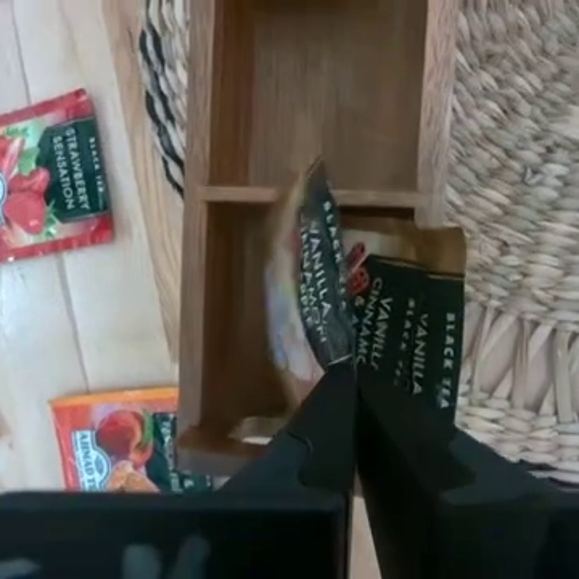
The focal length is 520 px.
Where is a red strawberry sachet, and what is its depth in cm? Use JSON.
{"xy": [28, 151], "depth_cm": 23.1}
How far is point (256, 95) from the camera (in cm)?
19.6
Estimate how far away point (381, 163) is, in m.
0.18
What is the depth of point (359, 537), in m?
0.22
